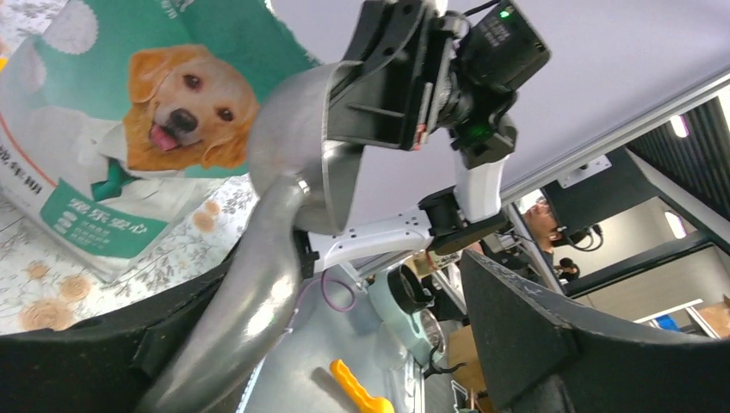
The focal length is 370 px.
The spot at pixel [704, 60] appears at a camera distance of 638 millimetres.
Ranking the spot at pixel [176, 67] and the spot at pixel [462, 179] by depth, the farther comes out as the spot at pixel [462, 179].
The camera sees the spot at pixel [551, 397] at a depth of 75 millimetres.
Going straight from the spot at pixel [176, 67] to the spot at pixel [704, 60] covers 829 millimetres.
